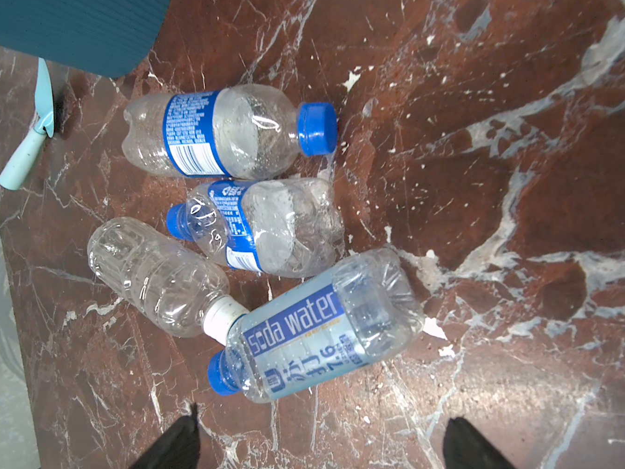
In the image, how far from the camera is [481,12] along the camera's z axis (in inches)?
6.93

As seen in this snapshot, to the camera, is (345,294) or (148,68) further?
(148,68)

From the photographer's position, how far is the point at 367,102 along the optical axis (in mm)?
211

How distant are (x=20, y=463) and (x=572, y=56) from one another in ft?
3.009

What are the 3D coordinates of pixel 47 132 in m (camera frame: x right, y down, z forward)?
(-0.366, -0.131, 0.447)

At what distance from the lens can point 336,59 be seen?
0.729 feet

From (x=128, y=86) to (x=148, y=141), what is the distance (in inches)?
7.01

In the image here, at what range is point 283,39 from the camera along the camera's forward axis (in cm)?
24.5

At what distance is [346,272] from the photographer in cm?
16.3

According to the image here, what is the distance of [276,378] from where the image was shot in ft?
0.607

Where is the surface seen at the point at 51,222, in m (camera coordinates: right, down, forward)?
(-0.382, -0.015, 0.467)

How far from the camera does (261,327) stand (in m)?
0.189

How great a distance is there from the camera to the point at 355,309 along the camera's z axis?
15.6 centimetres

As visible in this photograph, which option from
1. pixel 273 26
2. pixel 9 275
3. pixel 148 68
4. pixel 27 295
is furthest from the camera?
pixel 9 275

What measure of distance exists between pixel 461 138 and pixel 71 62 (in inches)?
14.58

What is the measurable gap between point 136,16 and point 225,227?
0.212 metres

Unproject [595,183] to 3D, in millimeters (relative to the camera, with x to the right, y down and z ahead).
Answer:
(137, -23, 151)

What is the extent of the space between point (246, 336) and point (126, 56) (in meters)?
0.301

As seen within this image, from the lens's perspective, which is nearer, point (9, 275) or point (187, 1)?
point (187, 1)

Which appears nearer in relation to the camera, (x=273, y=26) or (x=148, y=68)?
(x=273, y=26)

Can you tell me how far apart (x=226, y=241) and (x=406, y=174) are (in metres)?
0.138

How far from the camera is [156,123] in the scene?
22.1 centimetres

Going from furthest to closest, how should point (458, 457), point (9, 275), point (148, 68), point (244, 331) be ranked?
point (9, 275), point (148, 68), point (244, 331), point (458, 457)
